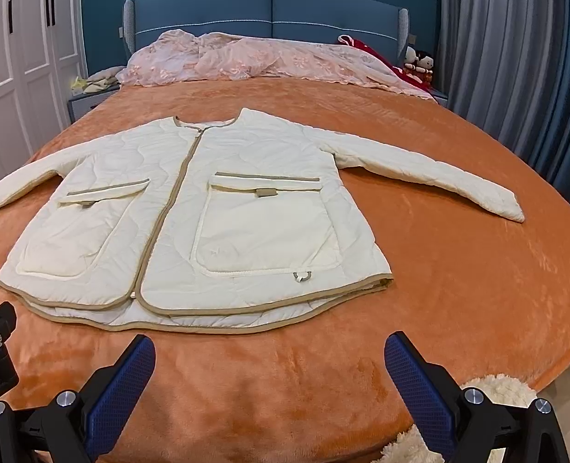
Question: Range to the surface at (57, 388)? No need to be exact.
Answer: The surface at (57, 388) appears at a camera distance of 0.16 m.

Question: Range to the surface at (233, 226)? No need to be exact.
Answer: The surface at (233, 226) appears at a camera distance of 0.31 m.

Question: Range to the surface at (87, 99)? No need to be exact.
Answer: The surface at (87, 99) appears at a camera distance of 1.42 m.

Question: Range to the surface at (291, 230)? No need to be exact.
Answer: The surface at (291, 230) appears at a camera distance of 0.31 m.

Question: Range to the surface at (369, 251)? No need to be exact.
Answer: The surface at (369, 251) appears at a camera distance of 0.28 m.

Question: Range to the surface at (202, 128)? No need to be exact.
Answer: The surface at (202, 128) appears at a camera distance of 0.60 m.

